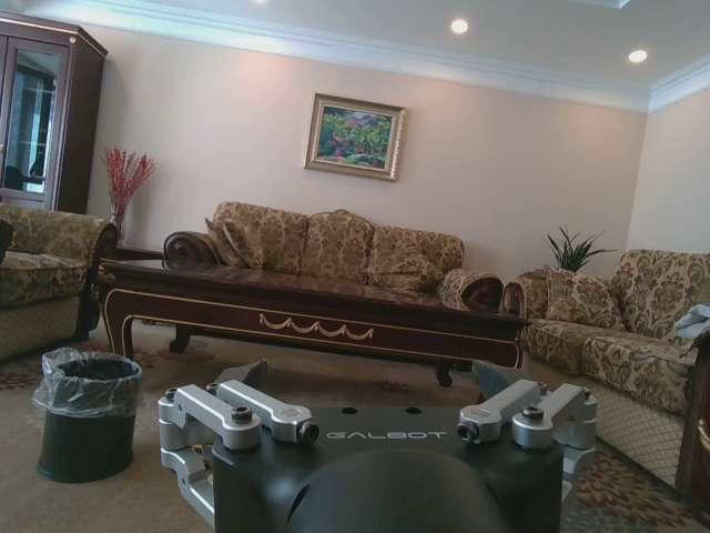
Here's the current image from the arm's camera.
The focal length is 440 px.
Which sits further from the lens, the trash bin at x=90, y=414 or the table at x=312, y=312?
The table is further away.
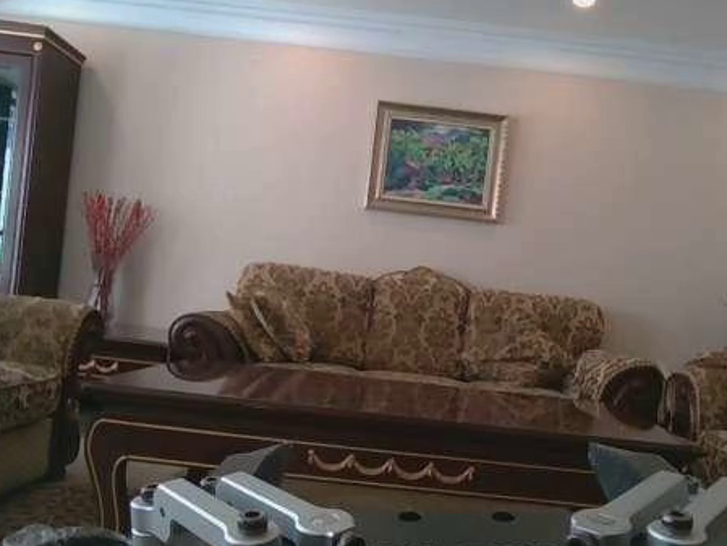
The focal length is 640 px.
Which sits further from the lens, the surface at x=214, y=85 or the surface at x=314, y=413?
The surface at x=214, y=85 is further away.
